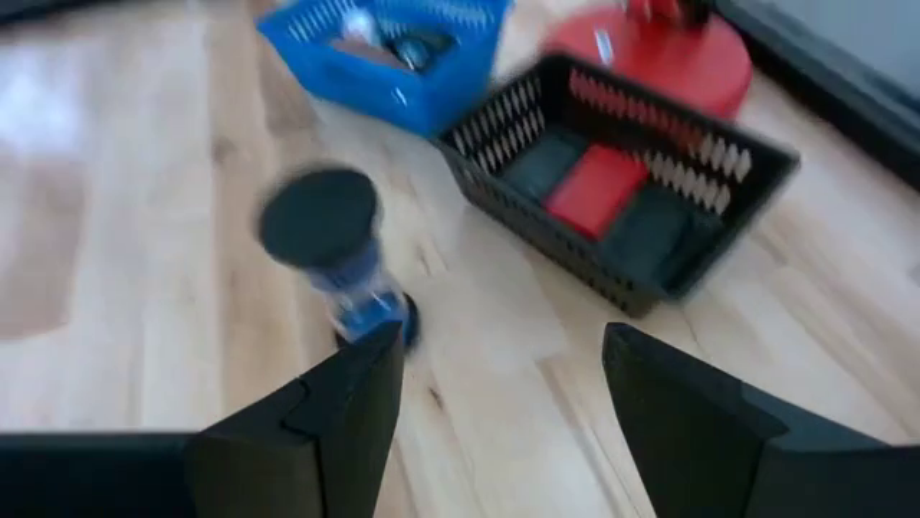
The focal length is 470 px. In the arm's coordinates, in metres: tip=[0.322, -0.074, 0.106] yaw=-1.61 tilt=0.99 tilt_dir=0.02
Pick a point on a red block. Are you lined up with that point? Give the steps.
Red block: pixel (585, 202)
Going straight down, the gripper lands at: (506, 464)
Error right in the image ≈ 0.052 m
Error up in the image ≈ 0.133 m
Image right, in the arm's axes = (cos(yaw), sin(yaw)) = (cos(-1.61), sin(-1.61)) = (-0.039, -0.999)
Image up, in the arm's axes = (-sin(yaw), cos(yaw)) = (0.999, -0.039)
Move = error right × image right + error up × image up = 0.052 × (-0.039, -0.999) + 0.133 × (0.999, -0.039) = (0.131, -0.057) m
Target = tip + move = (0.322, -0.074) + (0.131, -0.057) = (0.453, -0.131) m
Length of the move = √(0.131² + (-0.057)²) = 0.143 m
Lined up (within 0.02 m)? 0.143 ≥ 0.02, so no
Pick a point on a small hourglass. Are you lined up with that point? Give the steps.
Small hourglass: pixel (318, 222)
Going straight down, the gripper lands at: (506, 464)
Error right in the image ≈ -0.063 m
Error up in the image ≈ 0.059 m
Image right, in the arm's axes = (cos(yaw), sin(yaw)) = (cos(-1.61), sin(-1.61)) = (-0.039, -0.999)
Image up, in the arm's axes = (-sin(yaw), cos(yaw)) = (0.999, -0.039)
Move = error right × image right + error up × image up = -0.063 × (-0.039, -0.999) + 0.059 × (0.999, -0.039) = (0.061, 0.061) m
Target = tip + move = (0.322, -0.074) + (0.061, 0.061) = (0.383, -0.013) m
Length of the move = √(0.061² + 0.061²) = 0.086 m
Lined up (within 0.02 m)? 0.086 ≥ 0.02, so no
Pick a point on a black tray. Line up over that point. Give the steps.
Black tray: pixel (564, 92)
Going straight down, the gripper lands at: (506, 464)
Error right in the image ≈ 0.048 m
Error up in the image ≈ 0.213 m
Image right, in the arm's axes = (cos(yaw), sin(yaw)) = (cos(-1.61), sin(-1.61)) = (-0.039, -0.999)
Image up, in the arm's axes = (-sin(yaw), cos(yaw)) = (0.999, -0.039)
Move = error right × image right + error up × image up = 0.048 × (-0.039, -0.999) + 0.213 × (0.999, -0.039) = (0.211, -0.056) m
Target = tip + move = (0.322, -0.074) + (0.211, -0.056) = (0.533, -0.130) m
Length of the move = √(0.211² + (-0.056)²) = 0.218 m
Lined up already (within 0.02 m)? 0.218 ≥ 0.02, so no
